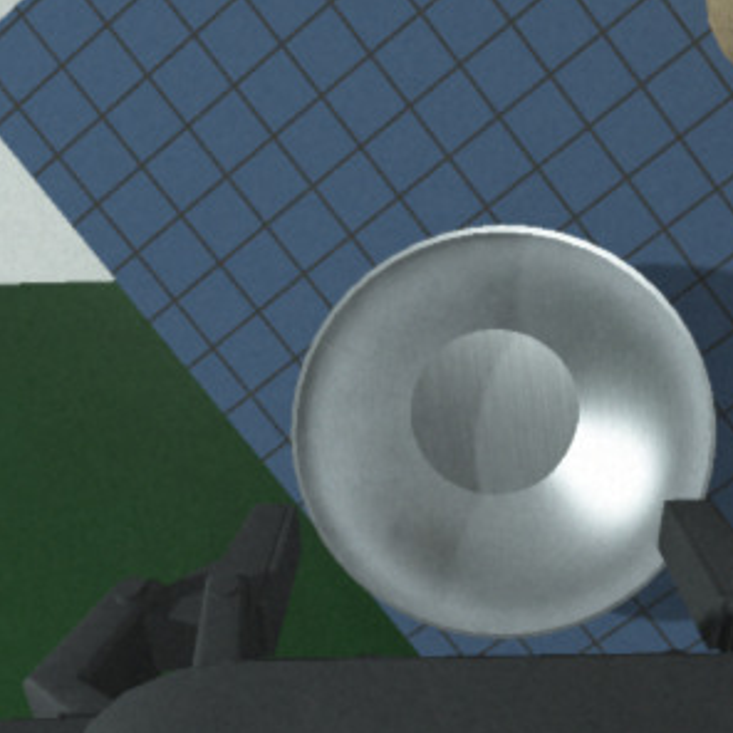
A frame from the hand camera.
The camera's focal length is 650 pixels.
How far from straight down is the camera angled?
roughly 12°
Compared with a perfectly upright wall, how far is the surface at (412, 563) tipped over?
roughly 38°
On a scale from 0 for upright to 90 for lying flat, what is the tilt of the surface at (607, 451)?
roughly 53°
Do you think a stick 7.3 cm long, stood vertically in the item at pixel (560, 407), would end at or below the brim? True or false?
false
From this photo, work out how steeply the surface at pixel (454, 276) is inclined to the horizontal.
roughly 46°
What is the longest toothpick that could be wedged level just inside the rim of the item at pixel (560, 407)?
roughly 12.8 cm
